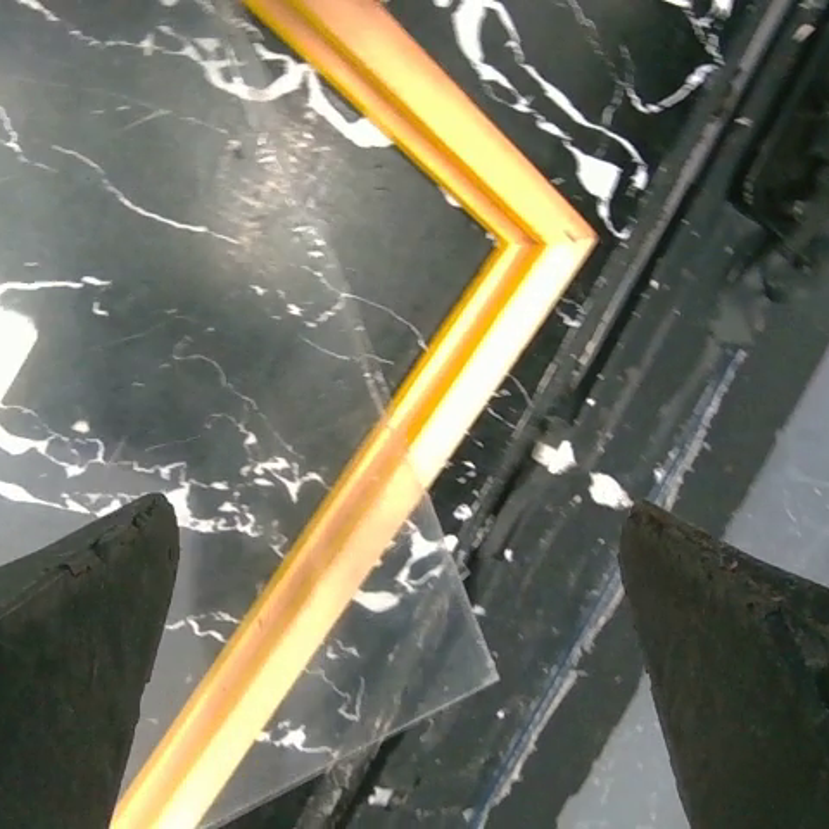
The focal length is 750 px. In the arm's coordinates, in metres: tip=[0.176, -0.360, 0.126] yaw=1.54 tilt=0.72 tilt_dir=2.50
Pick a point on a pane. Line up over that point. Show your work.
Pane: at (68, 289)
Spot straight below the gripper: (251, 386)
Offset right in the picture ≈ -0.050 m
Offset up in the picture ≈ 0.033 m
Picture right, in the arm's axes = (cos(yaw), sin(yaw)) = (cos(1.54), sin(1.54)) = (0.031, 1.000)
Picture up, in the arm's axes = (-sin(yaw), cos(yaw)) = (-1.000, 0.031)
Move = offset right × picture right + offset up × picture up = -0.050 × (0.031, 1.000) + 0.033 × (-1.000, 0.031) = (-0.035, -0.049) m
Goal = tip + move = (0.176, -0.360) + (-0.035, -0.049) = (0.141, -0.409) m
Length of the move = √((-0.035)² + (-0.049)²) = 0.060 m
Already lined up (within 0.02 m)? 0.060 ≥ 0.02, so no
